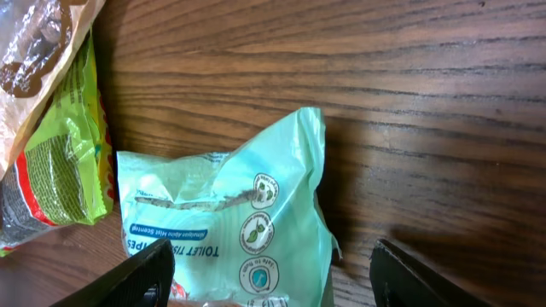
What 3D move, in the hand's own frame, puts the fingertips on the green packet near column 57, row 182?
5.8 inches left, 1.1 inches down and 3.6 inches forward

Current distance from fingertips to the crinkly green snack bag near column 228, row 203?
~1.0 inches

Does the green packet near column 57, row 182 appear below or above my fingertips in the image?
above

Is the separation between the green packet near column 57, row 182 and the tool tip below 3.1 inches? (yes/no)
no

